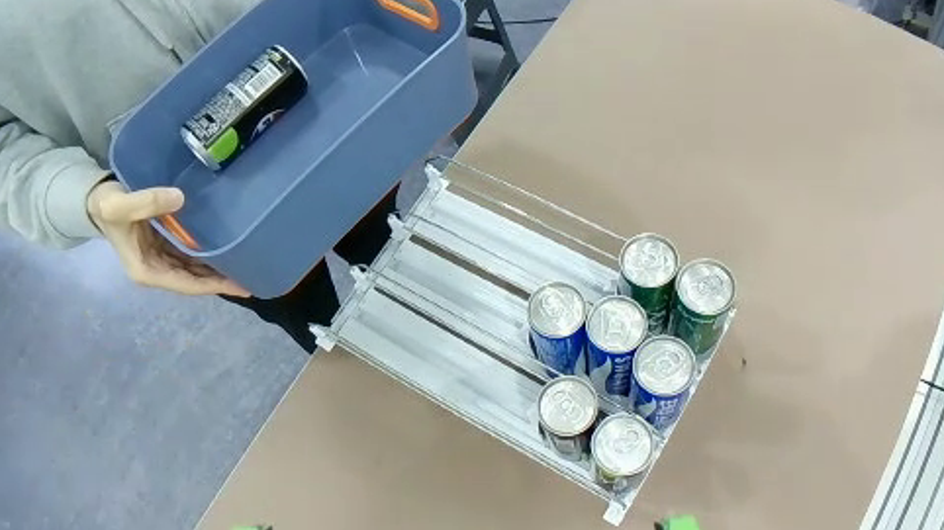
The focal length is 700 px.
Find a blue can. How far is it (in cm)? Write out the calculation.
Pixel: (557, 306)
Opposite edges: (531, 329), (584, 329)
Apparent size = 584 - 531 = 53 px
Real size ≈ 4.4 cm
Depth = focal length · real size / apparent size = 700 · 4.4 / 53 = 58.1 cm
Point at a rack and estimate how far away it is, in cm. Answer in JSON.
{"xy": [435, 311], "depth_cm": 75.8}
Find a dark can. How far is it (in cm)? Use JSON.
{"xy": [271, 87], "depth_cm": 56.2}
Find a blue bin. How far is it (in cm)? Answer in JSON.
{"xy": [378, 42], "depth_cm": 62.5}
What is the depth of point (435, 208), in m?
0.806
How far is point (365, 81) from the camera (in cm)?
61.9
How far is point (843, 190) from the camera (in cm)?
73.1
